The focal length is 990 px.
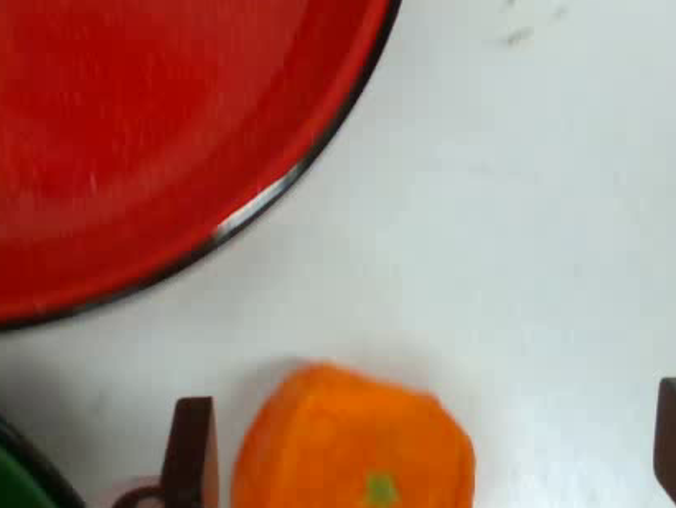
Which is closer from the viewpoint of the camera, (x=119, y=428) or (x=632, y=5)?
(x=119, y=428)

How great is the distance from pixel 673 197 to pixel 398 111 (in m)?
0.087

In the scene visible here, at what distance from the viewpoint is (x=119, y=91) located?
274 mm

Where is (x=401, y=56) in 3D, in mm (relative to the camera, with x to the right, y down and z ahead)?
(19, -58, 302)

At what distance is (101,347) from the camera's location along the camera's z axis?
10.76 inches

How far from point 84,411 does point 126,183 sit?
2.52 inches

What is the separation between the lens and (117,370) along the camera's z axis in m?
0.273

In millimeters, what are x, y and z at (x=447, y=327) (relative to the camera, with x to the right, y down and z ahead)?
(32, 21, 292)

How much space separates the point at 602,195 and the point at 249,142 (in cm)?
11.1

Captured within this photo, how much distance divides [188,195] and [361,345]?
0.219 ft

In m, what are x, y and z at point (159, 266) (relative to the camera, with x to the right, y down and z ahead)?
(-0.044, 0.003, 0.244)

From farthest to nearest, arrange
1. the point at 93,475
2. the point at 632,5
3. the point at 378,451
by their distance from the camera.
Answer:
the point at 632,5 → the point at 93,475 → the point at 378,451

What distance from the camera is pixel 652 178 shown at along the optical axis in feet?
1.012

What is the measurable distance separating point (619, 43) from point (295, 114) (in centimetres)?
11.6

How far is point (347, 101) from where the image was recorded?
247mm

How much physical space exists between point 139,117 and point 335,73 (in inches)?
2.32

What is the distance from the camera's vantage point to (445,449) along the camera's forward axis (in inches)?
9.14

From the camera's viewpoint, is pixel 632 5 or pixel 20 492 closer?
pixel 20 492

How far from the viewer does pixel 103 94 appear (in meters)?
0.273

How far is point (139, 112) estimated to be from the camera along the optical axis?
27.3cm

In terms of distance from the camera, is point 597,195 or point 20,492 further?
point 597,195

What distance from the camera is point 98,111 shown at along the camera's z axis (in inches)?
10.71

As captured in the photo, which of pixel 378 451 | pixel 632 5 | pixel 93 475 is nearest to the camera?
pixel 378 451
